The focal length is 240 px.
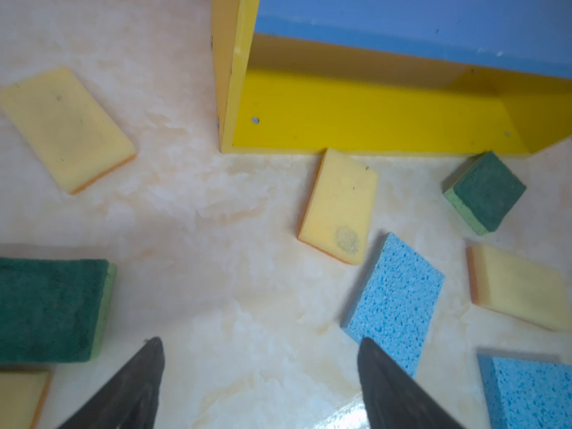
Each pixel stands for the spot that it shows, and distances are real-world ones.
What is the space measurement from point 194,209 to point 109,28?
255mm

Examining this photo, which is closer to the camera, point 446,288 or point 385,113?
point 446,288

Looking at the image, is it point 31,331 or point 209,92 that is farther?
point 209,92

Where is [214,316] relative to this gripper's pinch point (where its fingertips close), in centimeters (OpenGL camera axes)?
(-5.4, -3.6, -11.9)

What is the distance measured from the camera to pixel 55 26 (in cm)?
25.8

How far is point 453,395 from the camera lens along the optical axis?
0.866 ft

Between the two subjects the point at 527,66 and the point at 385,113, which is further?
the point at 385,113

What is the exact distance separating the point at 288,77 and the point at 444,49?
0.181 m

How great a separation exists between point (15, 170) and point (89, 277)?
131mm

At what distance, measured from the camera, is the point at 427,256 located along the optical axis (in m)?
0.315

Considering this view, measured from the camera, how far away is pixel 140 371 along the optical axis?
0.235ft

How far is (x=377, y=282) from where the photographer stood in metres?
0.266

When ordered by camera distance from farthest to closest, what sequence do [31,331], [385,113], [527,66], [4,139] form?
[385,113] > [527,66] > [4,139] > [31,331]

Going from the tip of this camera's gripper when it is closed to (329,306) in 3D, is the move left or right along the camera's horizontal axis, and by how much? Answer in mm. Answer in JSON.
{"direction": "right", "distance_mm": 54}

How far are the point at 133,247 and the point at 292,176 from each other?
184 millimetres

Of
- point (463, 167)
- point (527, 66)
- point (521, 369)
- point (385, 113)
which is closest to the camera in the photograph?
point (527, 66)

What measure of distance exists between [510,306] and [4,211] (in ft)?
1.702

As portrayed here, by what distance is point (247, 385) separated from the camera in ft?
0.667

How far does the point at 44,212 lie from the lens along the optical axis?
0.192 meters

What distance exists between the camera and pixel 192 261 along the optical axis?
0.222 metres

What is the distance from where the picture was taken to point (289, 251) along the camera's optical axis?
10.16 inches

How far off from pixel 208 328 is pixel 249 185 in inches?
5.60

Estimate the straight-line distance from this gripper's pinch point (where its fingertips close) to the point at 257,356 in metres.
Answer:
0.139

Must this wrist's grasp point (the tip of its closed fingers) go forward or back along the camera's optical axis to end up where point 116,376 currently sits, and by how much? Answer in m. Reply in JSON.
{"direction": "back", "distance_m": 0.025}

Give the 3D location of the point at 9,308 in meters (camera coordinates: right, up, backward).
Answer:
(-0.198, -0.063, -0.150)

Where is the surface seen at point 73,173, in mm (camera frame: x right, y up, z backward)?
(-190, 35, -195)

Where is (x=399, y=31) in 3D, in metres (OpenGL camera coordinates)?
(0.083, 0.127, -0.189)
